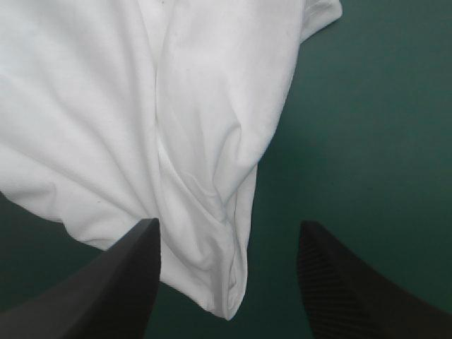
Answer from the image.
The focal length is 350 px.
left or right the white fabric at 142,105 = left
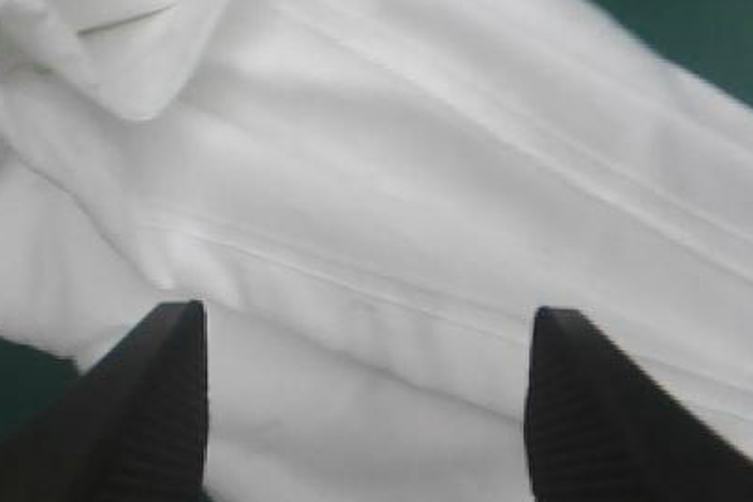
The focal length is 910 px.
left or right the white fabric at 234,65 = left
